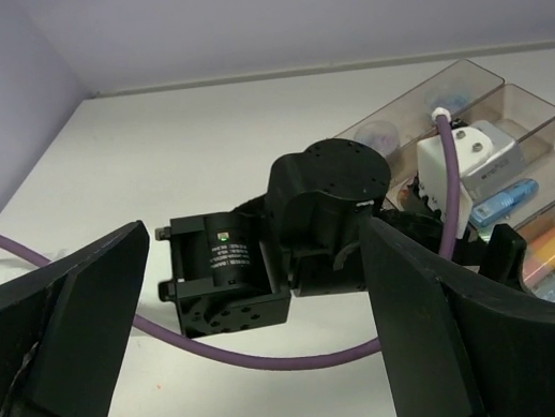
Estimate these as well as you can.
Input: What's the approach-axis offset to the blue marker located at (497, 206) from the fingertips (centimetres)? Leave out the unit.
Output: 19.5
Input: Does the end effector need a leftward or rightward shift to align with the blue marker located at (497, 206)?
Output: right
